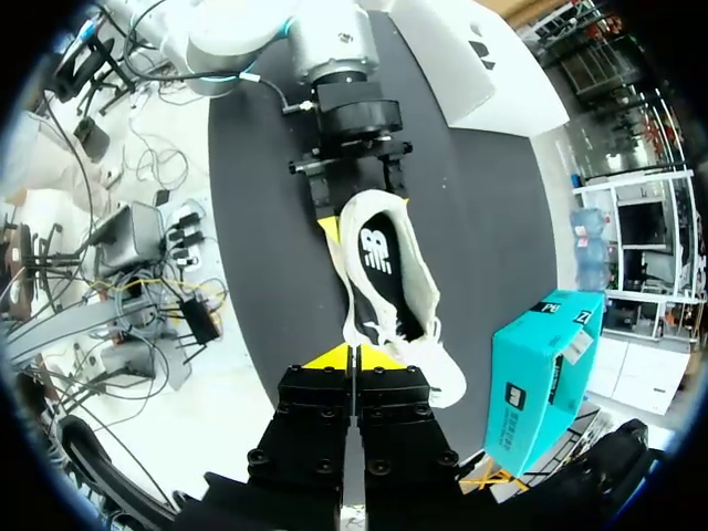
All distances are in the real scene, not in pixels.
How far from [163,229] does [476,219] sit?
3.651 ft

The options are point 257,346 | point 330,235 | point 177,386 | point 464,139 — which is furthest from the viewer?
point 177,386

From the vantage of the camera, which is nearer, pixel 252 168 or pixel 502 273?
pixel 252 168

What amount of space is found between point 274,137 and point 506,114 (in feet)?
1.296

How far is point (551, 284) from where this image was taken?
44.4 centimetres

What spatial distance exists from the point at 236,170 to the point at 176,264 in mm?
769

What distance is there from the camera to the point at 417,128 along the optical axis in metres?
0.343

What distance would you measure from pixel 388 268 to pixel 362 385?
21.8cm

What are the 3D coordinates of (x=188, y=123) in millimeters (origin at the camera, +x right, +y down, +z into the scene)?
(-921, -758, 878)

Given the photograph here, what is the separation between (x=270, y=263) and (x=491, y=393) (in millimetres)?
514

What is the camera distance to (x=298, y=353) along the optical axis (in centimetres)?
30.6

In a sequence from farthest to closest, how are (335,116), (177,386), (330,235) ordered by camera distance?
(177,386)
(330,235)
(335,116)

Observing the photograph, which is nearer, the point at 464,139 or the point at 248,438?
the point at 464,139

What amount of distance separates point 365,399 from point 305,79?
28.3cm

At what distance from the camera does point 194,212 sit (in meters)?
0.786

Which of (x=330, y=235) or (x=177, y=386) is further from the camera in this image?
(x=177, y=386)

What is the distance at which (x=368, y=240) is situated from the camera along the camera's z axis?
28.4 cm

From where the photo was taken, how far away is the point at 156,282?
28.57 inches

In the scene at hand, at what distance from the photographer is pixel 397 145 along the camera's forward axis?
0.247 meters

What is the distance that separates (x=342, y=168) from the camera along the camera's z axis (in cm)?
31.4

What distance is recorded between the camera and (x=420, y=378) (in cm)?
8.1

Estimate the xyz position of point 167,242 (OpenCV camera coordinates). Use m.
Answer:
(-0.794, -0.076, 0.754)

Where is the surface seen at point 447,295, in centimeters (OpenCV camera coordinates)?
(14.9, 5.7, 35.9)
